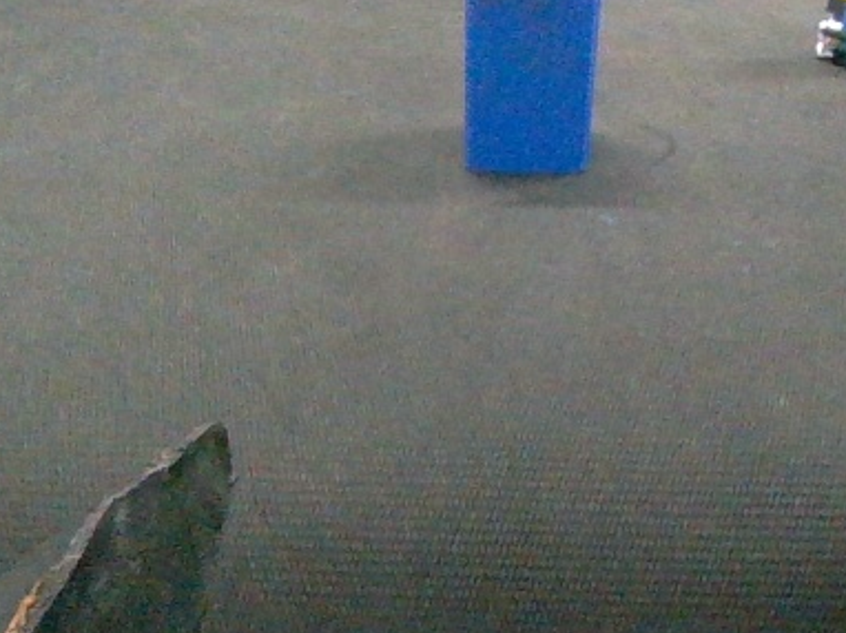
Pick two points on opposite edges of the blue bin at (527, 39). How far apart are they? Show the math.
Physical size ≈ 4.6 cm
Edge pixels: (466, 39), (596, 39)
Size in pixels = 596 - 466 = 130 px
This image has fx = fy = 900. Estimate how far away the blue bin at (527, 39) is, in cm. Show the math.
Distance from the camera = focal length · physical size / size in pixels = 900 · 4.6 / 130 = 31.8 cm
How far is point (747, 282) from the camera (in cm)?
28.1
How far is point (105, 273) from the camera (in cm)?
27.4
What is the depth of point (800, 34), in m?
0.507
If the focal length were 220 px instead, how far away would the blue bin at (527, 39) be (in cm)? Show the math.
Distance from the camera = focal length · physical size / size in pixels = 220 · 4.6 / 130 = 7.8 cm
